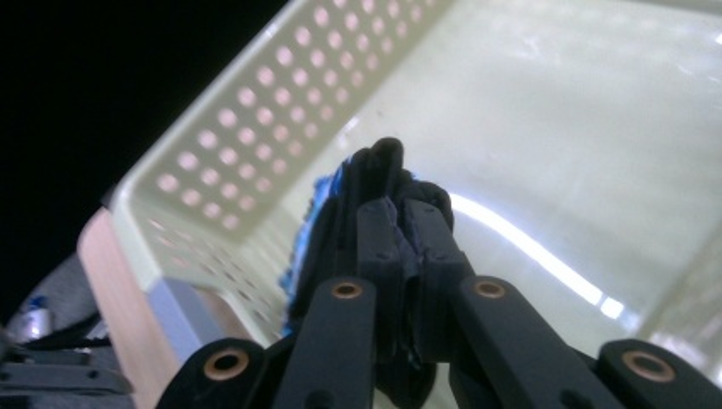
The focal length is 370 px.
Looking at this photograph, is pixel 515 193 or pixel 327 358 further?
pixel 515 193

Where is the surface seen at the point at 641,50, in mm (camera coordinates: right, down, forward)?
(148, -81, 194)

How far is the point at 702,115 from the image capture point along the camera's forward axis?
0.554 ft

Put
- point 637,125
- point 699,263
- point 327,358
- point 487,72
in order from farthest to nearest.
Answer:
point 487,72 > point 637,125 > point 699,263 > point 327,358

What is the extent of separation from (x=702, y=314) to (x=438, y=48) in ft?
0.65

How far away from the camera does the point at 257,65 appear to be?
189mm

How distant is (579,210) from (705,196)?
4.6 centimetres

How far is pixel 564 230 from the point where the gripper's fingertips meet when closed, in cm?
10.4

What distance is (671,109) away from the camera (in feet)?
0.57

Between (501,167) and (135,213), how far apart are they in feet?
0.60

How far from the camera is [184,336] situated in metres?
0.12

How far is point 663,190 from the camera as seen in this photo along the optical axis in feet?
0.53

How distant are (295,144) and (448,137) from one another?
0.09 metres

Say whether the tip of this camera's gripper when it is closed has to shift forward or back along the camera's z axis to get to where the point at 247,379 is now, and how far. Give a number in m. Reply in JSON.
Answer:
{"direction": "back", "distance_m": 0.060}

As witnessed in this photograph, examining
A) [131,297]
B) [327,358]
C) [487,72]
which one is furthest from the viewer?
[131,297]

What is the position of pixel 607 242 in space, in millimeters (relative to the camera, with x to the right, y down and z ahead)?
(109, 17, 162)

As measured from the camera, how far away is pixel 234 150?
203 millimetres

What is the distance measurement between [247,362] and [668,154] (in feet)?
0.65

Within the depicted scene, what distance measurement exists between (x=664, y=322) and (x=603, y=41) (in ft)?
0.49

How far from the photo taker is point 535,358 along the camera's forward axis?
5.3 cm

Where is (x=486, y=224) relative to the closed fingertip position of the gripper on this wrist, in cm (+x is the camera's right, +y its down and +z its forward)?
(5.5, 0.3, 7.4)

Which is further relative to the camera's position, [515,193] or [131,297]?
[131,297]

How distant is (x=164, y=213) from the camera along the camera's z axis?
0.621 ft

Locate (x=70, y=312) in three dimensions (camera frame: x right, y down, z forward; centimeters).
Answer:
(-90.3, 33.8, 114.6)

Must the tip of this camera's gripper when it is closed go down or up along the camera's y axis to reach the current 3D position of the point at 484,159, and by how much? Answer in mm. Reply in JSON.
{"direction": "up", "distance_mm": 31}

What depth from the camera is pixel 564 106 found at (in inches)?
7.77

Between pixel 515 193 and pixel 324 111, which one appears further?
pixel 324 111
